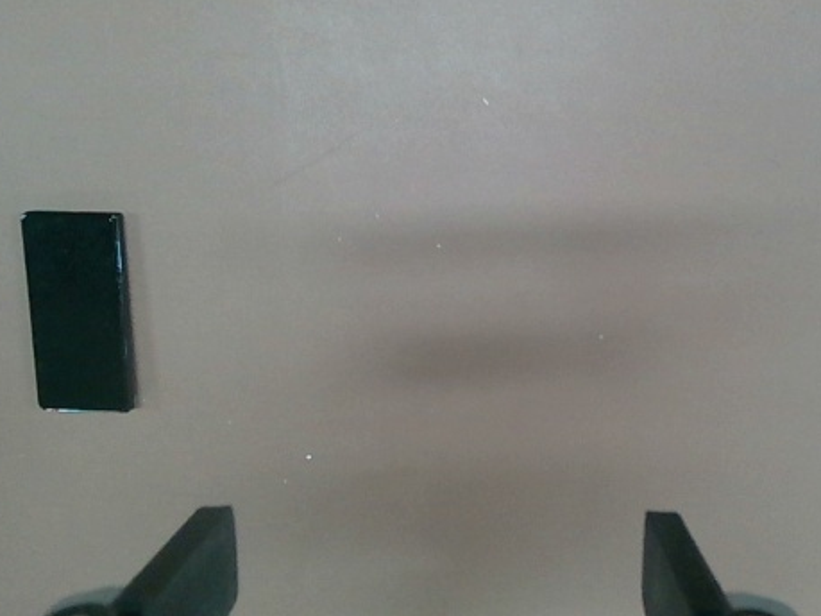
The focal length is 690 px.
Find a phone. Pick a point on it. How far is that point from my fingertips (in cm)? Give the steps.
Where the fingertips would meet: pixel (447, 527), depth ~ 16.4 cm
Phone: pixel (72, 249), depth ~ 52.3 cm
Forward = object depth - fingertip depth = 52.3 - 16.4 = 35.9 cm
Right of the fingertips ~ -30.9 cm
Down from the fingertips ~ -7.9 cm
Distance = sqrt(forward**2 + right**2 + down**2) = sqrt(35.9**2 + (-30.9)**2 + (-7.9)**2) = 48.0 cm
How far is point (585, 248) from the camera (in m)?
0.538
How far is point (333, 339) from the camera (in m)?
0.547
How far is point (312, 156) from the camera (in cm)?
51.8
